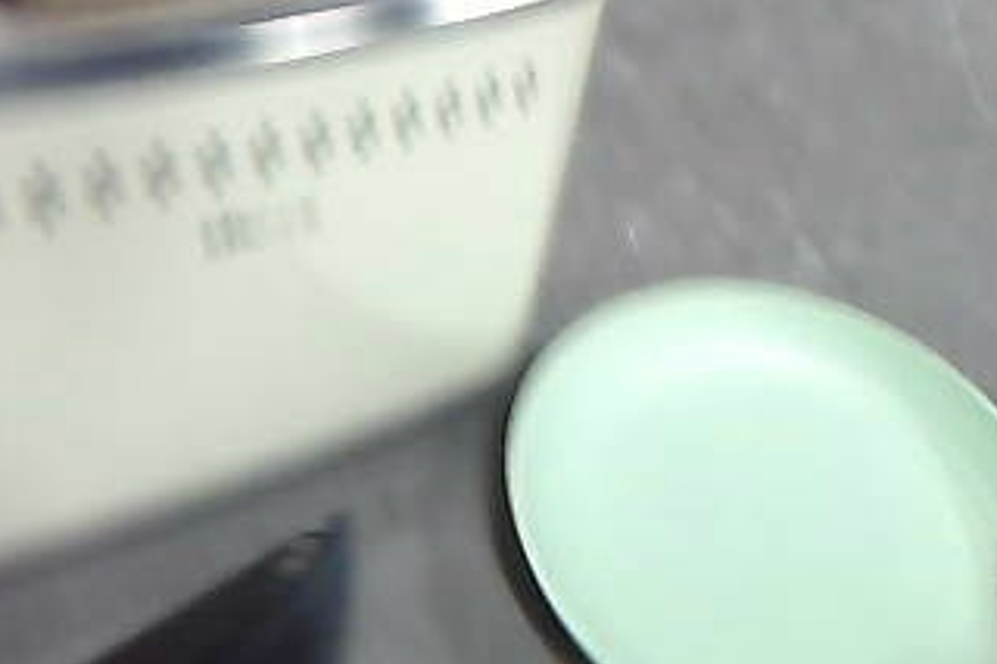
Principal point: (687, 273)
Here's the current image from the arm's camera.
How would the fingertips need to move, in inches along the camera axes x right, y down, z forward, to reach the toaster? Give x, y, z. (-5.4, -1.4, 8.9)
